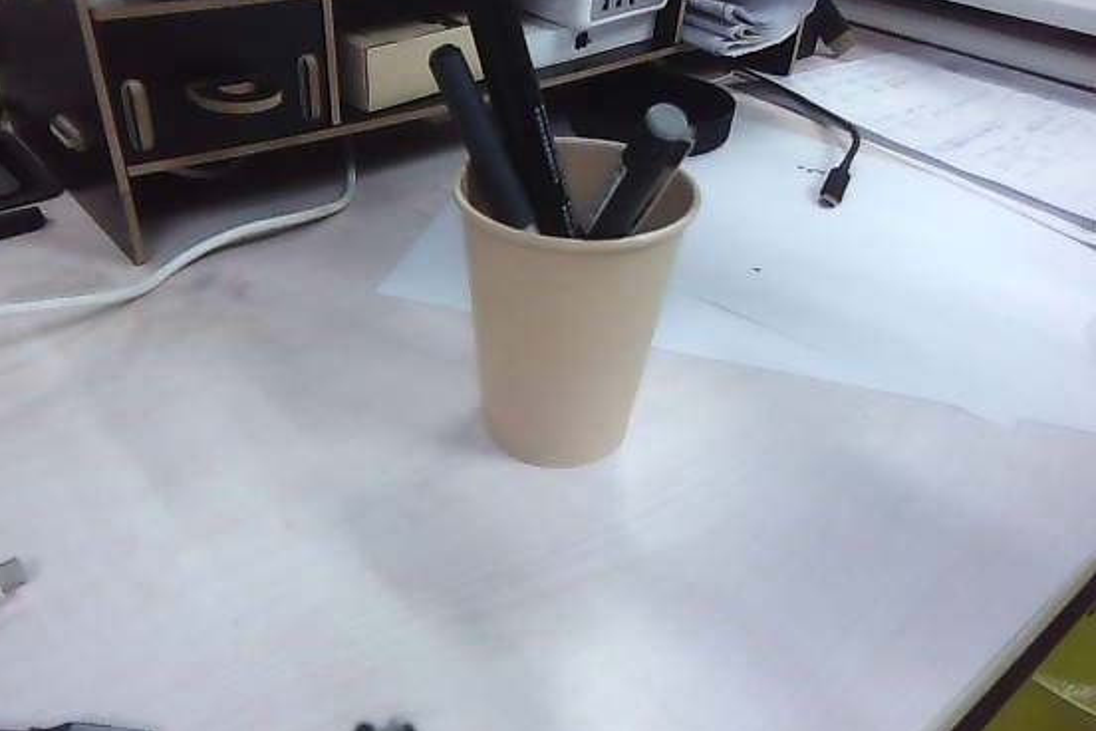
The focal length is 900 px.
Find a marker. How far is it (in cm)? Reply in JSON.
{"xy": [652, 157], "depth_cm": 24.3}
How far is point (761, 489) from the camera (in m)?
0.304
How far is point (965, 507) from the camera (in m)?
0.299
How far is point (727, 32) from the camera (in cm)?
54.2
